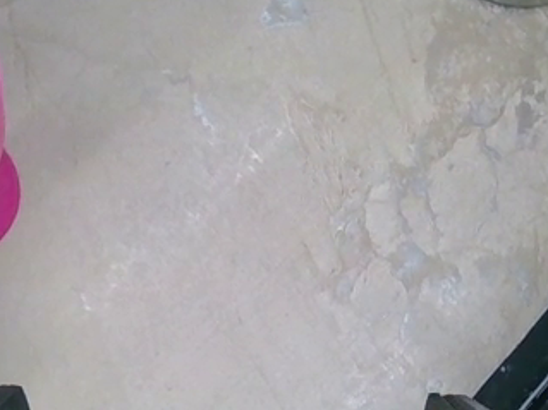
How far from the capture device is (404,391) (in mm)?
429

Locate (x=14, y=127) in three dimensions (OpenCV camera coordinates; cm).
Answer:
(-13.9, -4.1, 40.0)

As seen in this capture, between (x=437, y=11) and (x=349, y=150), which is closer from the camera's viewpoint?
(x=349, y=150)

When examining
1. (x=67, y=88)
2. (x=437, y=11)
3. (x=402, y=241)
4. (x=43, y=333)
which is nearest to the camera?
(x=43, y=333)

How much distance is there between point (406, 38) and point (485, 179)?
100 mm

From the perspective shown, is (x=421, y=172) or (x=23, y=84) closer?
(x=23, y=84)

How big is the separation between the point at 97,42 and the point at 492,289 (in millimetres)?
276

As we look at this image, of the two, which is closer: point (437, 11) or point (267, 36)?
point (267, 36)

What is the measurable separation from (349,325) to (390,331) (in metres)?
0.026

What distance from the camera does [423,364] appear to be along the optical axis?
1.427ft

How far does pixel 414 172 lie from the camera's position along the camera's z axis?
1.499 feet

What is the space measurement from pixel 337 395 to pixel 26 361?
17.3 cm

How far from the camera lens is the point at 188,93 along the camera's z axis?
1.407ft

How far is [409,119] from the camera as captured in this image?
1.517 feet

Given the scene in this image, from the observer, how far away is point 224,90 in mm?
435

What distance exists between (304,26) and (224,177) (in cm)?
10.7

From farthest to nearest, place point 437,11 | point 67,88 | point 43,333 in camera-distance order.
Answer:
point 437,11 → point 67,88 → point 43,333

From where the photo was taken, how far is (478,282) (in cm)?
45.4

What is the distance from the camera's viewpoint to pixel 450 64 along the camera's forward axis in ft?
1.565

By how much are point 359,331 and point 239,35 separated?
0.614 feet

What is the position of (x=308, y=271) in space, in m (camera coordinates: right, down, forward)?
(0.020, 0.039, 0.427)

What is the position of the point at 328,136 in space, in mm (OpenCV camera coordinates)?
(32, -40, 446)

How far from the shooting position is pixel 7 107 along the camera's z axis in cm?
40.1
